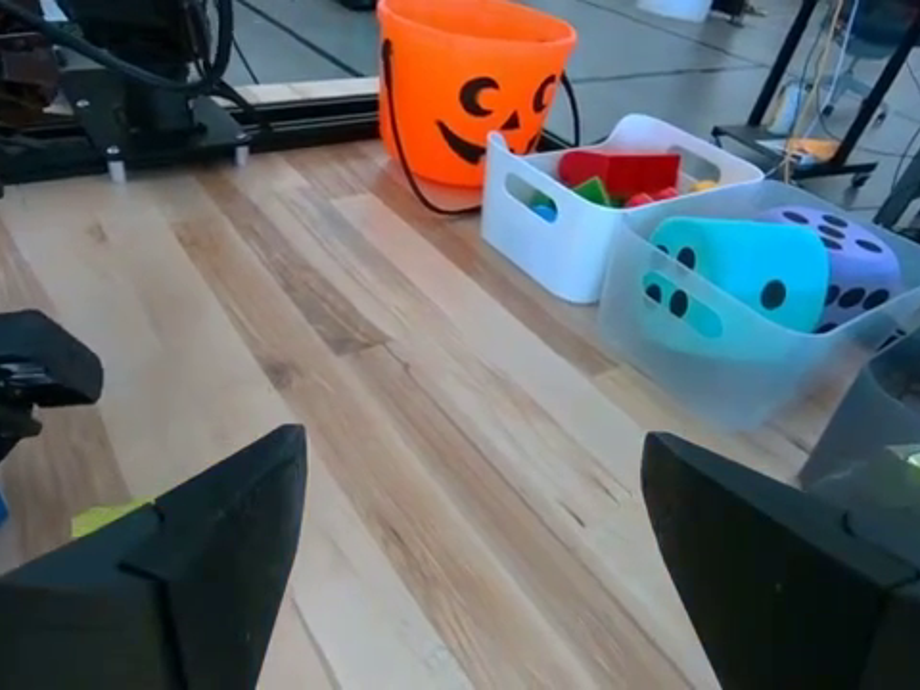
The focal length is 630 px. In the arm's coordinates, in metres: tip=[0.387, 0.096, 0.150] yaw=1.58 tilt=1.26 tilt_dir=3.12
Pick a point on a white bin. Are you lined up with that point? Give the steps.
White bin: at (738, 370)
Spot straight below the gripper: below the image
Gap right in the image ≈ 0.181 m
Gap up in the image ≈ 0.189 m
Image right, in the arm's axes = (cos(yaw), sin(yaw)) = (cos(1.58), sin(1.58)) = (-0.009, 1.000)
Image up, in the arm's axes = (-sin(yaw), cos(yaw)) = (-1.000, -0.009)
Move = gap right × image right + gap up × image up = 0.181 × (-0.009, 1.000) + 0.189 × (-1.000, -0.009) = (-0.191, 0.179) m
Target = tip + move = (0.387, 0.096) + (-0.191, 0.179) = (0.196, 0.275) m
Length of the move = √((-0.191)² + 0.179²) = 0.262 m
Lined up (within 0.02 m)? 0.262 ≥ 0.02, so no
